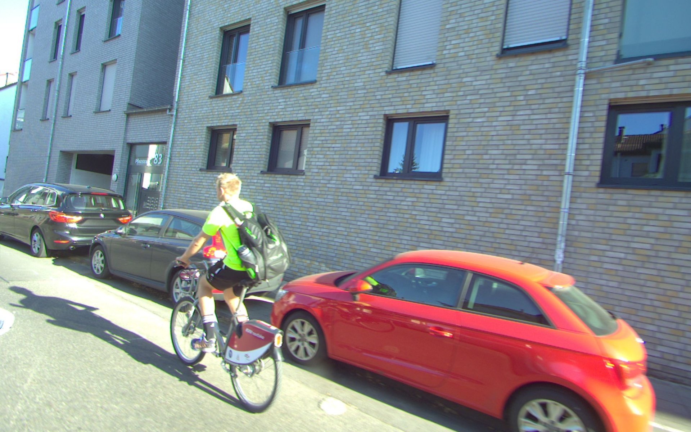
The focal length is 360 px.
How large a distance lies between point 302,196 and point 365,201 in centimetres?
169

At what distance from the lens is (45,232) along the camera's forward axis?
24.5 feet

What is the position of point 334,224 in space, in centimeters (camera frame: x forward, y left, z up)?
(775, 27, 2)

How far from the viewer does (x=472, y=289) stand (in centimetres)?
321

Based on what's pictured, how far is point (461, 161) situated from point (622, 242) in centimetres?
264

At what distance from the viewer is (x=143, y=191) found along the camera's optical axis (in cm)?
1264

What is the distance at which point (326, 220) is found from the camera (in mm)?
7880

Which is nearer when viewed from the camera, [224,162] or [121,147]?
[224,162]

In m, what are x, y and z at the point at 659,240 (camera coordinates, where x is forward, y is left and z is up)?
(4.83, -4.25, -0.19)

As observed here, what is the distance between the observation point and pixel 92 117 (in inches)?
583

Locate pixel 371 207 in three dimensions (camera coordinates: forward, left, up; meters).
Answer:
(7.31, -0.50, 0.37)

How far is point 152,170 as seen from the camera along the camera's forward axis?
12252 mm

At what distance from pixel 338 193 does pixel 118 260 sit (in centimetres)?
431

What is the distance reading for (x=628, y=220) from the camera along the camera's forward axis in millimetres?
5033

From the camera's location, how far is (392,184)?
7.07m

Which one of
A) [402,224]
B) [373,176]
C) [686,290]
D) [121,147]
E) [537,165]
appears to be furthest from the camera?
[121,147]

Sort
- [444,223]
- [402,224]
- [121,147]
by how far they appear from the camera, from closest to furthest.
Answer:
[444,223] → [402,224] → [121,147]

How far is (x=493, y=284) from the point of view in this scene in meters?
3.14

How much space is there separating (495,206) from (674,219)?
2.28 m

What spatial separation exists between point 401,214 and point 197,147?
23.1 ft

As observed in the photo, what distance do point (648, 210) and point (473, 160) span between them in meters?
2.54

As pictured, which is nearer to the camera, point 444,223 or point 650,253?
point 650,253

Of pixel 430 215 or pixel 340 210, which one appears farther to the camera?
pixel 340 210
